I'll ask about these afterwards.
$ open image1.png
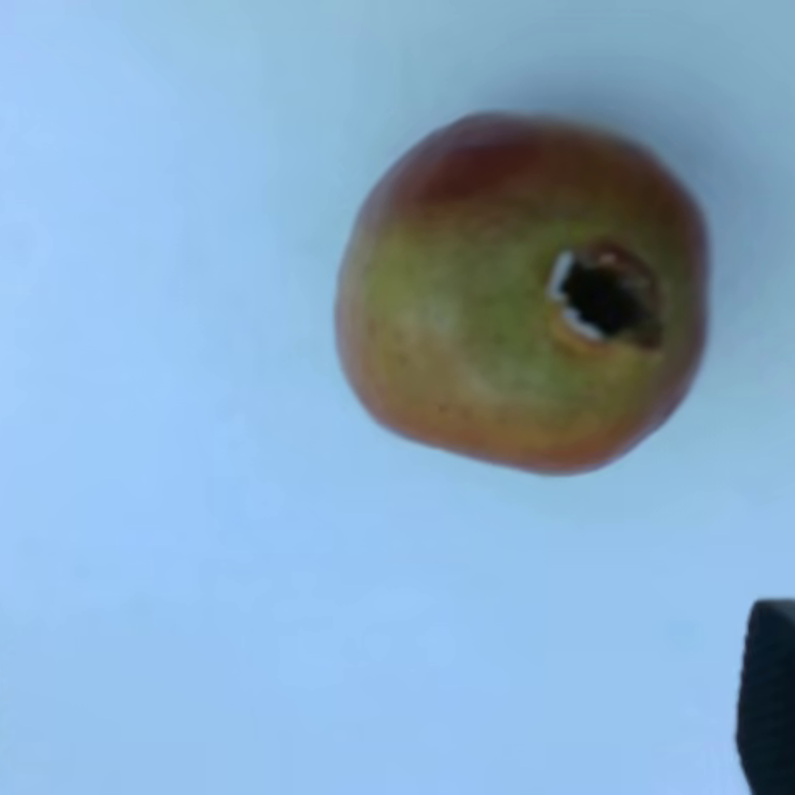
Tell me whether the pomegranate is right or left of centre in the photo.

Right.

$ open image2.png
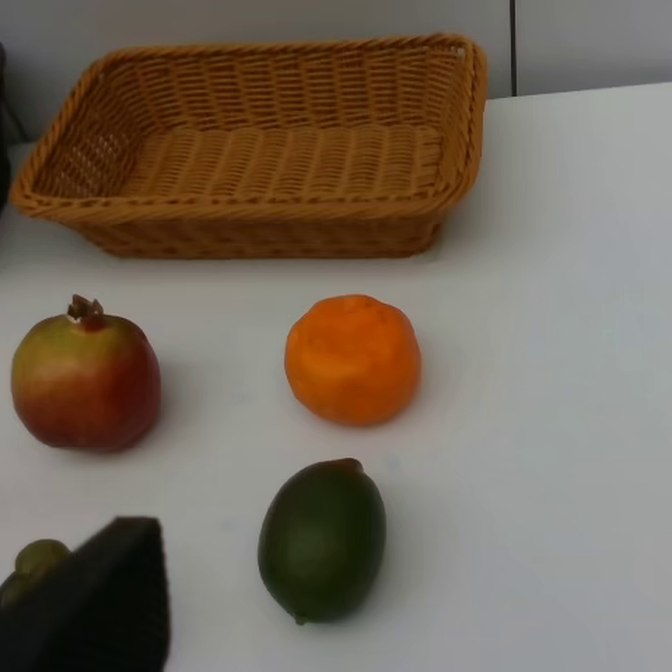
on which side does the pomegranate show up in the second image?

Left.

